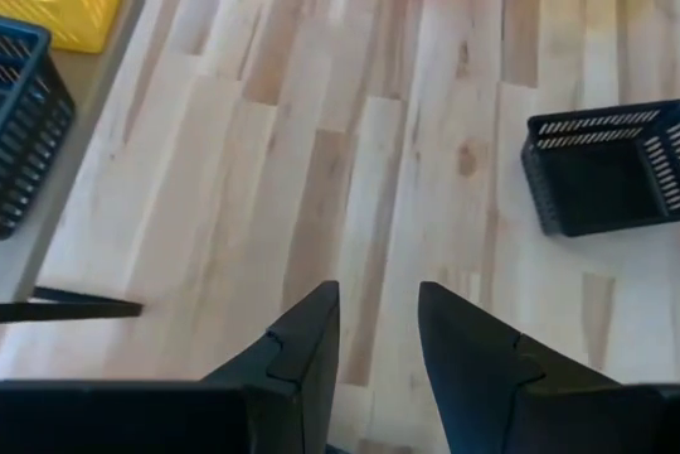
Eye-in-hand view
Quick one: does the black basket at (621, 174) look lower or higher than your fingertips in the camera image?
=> Higher
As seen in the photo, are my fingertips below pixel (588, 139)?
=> Yes
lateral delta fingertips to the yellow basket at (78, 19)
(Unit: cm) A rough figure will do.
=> Left: 16cm
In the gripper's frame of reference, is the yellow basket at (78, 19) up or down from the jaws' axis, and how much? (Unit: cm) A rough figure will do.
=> Up: 9cm
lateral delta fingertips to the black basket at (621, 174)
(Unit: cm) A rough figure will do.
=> Right: 26cm
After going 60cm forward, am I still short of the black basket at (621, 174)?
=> No
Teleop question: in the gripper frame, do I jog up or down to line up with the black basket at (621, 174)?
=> Down
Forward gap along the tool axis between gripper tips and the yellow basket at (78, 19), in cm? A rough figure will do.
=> 16cm
